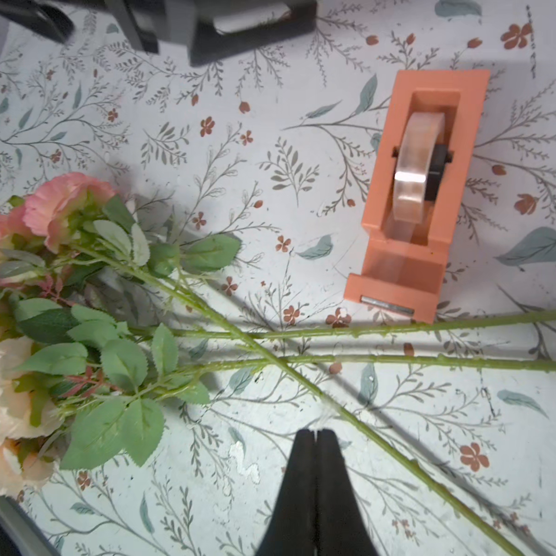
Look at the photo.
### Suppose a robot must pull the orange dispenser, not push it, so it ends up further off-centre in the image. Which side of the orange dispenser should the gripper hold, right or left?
right

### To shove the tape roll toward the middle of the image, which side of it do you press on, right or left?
right

